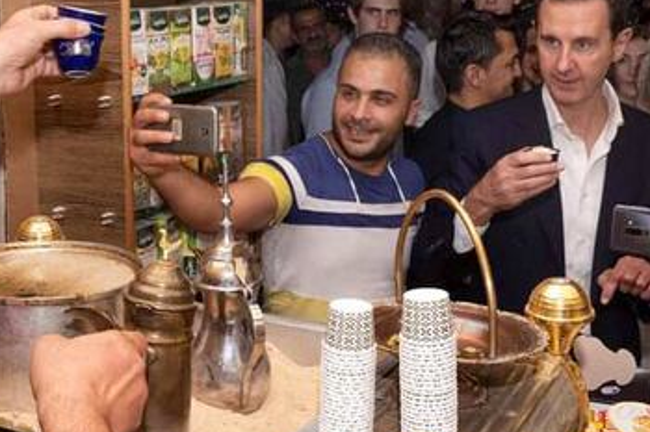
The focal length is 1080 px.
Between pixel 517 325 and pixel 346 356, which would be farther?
pixel 517 325

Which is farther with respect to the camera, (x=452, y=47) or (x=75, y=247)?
(x=452, y=47)

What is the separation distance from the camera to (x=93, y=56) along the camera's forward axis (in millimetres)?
2116

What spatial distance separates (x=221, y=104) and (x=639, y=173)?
1319mm

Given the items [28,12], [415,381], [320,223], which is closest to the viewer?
[415,381]

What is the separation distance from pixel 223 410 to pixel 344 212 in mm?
1221

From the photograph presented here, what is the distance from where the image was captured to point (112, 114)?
9.54 feet

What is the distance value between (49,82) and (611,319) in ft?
5.38

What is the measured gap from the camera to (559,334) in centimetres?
175

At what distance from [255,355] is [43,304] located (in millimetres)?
315

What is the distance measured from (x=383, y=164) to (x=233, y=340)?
141 centimetres

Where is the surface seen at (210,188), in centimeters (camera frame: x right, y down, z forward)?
(-28, -7, 264)

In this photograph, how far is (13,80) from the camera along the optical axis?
2.04m

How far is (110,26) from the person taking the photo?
9.34ft

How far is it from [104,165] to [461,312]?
1448mm

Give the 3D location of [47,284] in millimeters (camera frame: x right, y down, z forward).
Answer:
(-431, 107, 1645)

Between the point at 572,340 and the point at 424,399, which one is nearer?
the point at 424,399

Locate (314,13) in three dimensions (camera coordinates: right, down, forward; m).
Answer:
(-0.06, -1.20, 6.35)

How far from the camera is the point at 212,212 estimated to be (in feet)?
8.55

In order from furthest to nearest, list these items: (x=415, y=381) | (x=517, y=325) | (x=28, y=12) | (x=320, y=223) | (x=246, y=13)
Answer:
1. (x=246, y=13)
2. (x=320, y=223)
3. (x=28, y=12)
4. (x=517, y=325)
5. (x=415, y=381)

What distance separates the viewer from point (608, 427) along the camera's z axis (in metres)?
1.83

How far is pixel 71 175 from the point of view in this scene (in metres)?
2.98

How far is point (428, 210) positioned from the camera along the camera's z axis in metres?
2.91
